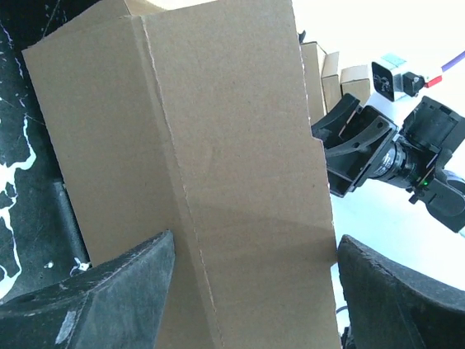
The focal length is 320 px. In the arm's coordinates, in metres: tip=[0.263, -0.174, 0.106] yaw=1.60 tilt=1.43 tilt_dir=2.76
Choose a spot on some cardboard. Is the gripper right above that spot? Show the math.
Cardboard: at (175, 110)
Going straight down, the gripper lands at: (254, 241)
Offset right in the image: about -0.042 m
Offset up in the image: about 0.048 m
Image right, in the arm's axes = (cos(yaw), sin(yaw)) = (cos(1.60), sin(1.60)) = (-0.029, 1.000)
Image up, in the arm's axes = (-sin(yaw), cos(yaw)) = (-1.000, -0.029)
Move = offset right * image right + offset up * image up = -0.042 * (-0.029, 1.000) + 0.048 * (-1.000, -0.029) = (-0.047, -0.043) m
New position = tip + move = (0.263, -0.174) + (-0.047, -0.043) = (0.216, -0.217) m
Length of the move = sqrt((-0.047)^2 + (-0.043)^2) = 0.064 m
Lined up (within 0.02 m)? 0.064 >= 0.02, so no
